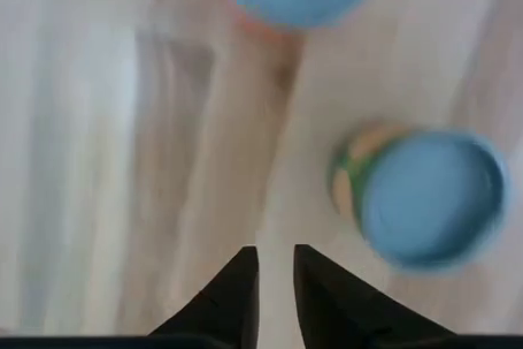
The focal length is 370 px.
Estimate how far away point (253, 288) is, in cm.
7.8
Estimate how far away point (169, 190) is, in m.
0.213
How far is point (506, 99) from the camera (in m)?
0.211
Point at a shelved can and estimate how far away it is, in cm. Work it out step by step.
Location: (418, 183)
Edges: (408, 270), (426, 130)
Span in the image = sqrt((426 - 408)^2 + (270 - 130)^2) = 141 px
True span: about 6.4 cm
Depth = focal length * true span / span in the image = 370 * 6.4 / 141 = 16.8 cm
